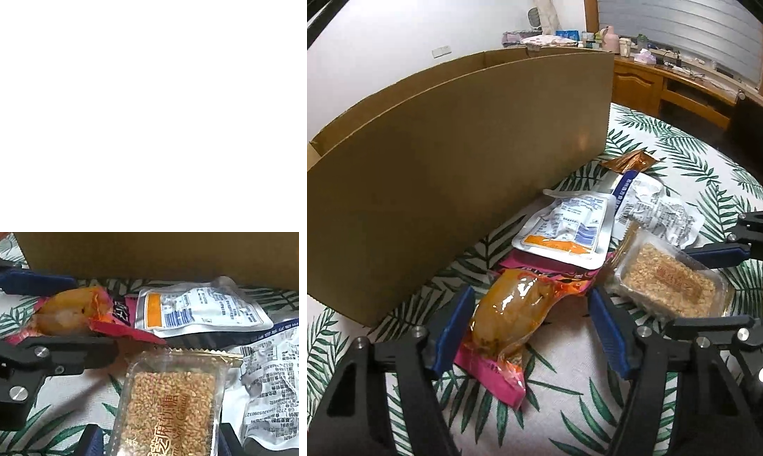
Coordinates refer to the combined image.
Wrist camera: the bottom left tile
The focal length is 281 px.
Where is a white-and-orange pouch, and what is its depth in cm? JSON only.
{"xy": [201, 309], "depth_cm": 16.5}
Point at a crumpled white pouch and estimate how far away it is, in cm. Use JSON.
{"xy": [288, 395], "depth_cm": 11.9}
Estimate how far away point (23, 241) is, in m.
0.231
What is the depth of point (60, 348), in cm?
12.7
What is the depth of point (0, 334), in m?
0.222
